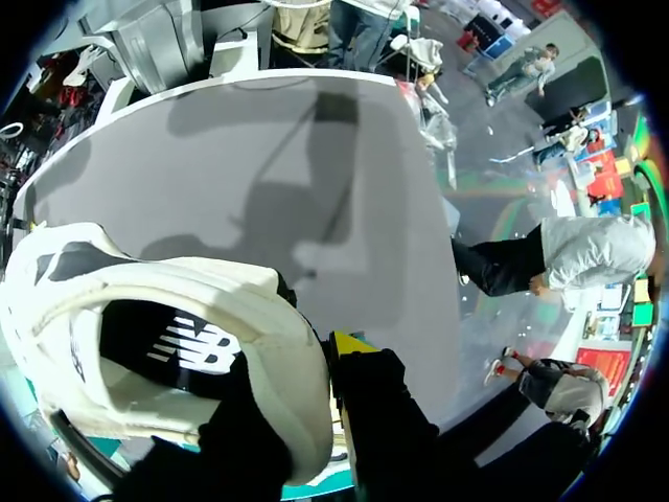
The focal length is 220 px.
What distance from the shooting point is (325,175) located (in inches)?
16.61

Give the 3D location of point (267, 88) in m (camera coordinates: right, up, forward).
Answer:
(-0.143, 0.384, 0.408)

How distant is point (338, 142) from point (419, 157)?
214 mm

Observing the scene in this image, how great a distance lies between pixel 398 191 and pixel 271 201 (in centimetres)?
27.2

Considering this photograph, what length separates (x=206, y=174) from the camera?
1.199ft

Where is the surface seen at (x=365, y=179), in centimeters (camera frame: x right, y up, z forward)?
(7.9, 14.9, 44.2)

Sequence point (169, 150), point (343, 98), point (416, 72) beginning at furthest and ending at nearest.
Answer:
point (416, 72), point (343, 98), point (169, 150)

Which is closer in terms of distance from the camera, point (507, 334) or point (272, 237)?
point (272, 237)

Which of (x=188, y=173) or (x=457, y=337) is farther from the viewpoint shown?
(x=457, y=337)

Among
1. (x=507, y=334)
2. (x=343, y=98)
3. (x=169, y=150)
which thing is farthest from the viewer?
(x=507, y=334)

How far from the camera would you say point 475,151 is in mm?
1628

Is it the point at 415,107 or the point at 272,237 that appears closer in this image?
the point at 272,237

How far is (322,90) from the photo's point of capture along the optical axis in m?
0.44

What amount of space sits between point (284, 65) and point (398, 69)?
3.171ft

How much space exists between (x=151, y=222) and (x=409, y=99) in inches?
69.85

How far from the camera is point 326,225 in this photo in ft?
1.36

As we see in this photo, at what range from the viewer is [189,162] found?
357 mm

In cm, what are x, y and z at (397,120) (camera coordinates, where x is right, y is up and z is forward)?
(18.2, 33.7, 48.4)

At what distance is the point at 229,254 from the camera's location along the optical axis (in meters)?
0.37

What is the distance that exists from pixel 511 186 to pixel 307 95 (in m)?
2.54

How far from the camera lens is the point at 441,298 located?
1.532 feet

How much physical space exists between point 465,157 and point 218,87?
1.96 m

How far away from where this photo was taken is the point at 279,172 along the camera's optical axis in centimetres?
40.1
